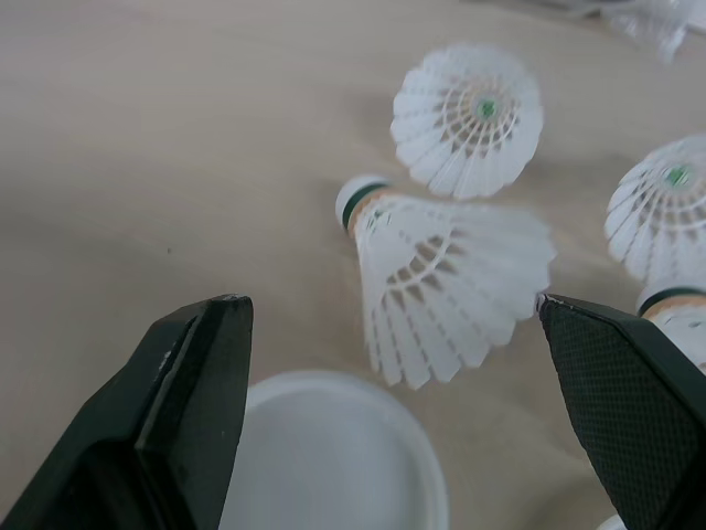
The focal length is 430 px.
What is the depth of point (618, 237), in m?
0.187
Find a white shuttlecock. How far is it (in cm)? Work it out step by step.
Position in the image: (469, 118)
Opposite edges: (394, 112), (539, 131)
Span in pixels = √((539 - 394)² + (131 - 112)²) = 146 px
True span ≈ 7.6 cm
Depth = focal length · true span / span in pixels = 430 · 7.6 / 146 = 22.4 cm
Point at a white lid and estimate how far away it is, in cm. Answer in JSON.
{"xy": [334, 455], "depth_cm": 11.9}
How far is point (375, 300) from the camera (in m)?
0.156
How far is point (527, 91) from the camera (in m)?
0.219
